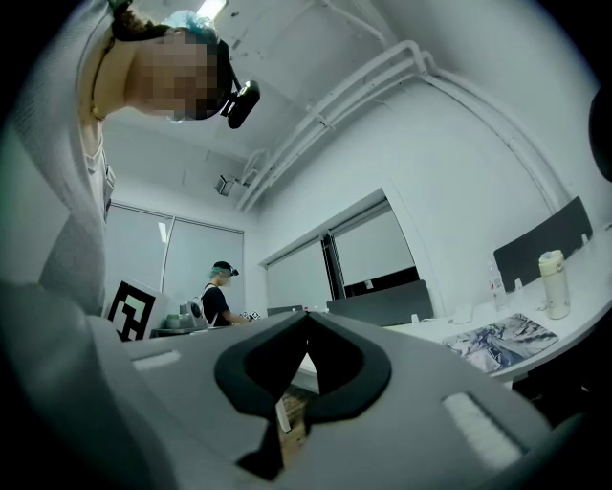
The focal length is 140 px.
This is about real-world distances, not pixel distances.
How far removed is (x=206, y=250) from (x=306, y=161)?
6.429 feet

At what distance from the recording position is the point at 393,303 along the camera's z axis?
80.9cm

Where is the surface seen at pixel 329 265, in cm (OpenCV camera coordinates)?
(22.1, 25.7, 153.3)

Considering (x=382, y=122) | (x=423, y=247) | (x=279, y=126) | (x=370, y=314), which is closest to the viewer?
(x=423, y=247)

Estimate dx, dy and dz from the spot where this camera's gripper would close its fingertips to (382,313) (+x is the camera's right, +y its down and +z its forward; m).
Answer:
(0.498, 0.429, 0.744)

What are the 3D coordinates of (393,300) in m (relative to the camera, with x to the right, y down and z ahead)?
(0.544, 0.375, 0.814)

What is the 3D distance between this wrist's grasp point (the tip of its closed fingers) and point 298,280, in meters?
1.759

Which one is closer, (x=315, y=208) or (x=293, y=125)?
(x=315, y=208)

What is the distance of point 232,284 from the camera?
77.35 inches

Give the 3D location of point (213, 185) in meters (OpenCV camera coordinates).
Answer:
(-1.751, -1.042, 2.264)

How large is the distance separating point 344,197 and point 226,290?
1.992m

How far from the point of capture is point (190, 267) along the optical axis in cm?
163.3

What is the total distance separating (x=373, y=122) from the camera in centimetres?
119.2

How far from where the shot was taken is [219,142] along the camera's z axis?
79.10 inches

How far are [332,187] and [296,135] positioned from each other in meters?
0.766

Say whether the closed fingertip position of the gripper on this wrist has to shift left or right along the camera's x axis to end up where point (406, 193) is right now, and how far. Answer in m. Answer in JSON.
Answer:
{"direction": "right", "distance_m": 0.733}

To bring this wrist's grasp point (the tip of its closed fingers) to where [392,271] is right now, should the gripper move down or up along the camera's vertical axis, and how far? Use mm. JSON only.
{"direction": "down", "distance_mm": 191}

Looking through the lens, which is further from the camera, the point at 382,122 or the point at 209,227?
the point at 209,227

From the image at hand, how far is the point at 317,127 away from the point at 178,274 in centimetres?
250.9

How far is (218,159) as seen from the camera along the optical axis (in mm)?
2429

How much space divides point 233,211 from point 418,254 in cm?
268.0

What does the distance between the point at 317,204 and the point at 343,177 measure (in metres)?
0.401

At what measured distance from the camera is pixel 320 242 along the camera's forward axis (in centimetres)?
165.2

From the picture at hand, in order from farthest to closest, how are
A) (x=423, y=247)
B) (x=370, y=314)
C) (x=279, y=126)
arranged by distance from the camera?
(x=279, y=126), (x=370, y=314), (x=423, y=247)

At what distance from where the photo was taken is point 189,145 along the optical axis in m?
2.054

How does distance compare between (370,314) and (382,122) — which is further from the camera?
(382,122)

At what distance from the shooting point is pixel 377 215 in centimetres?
125.6
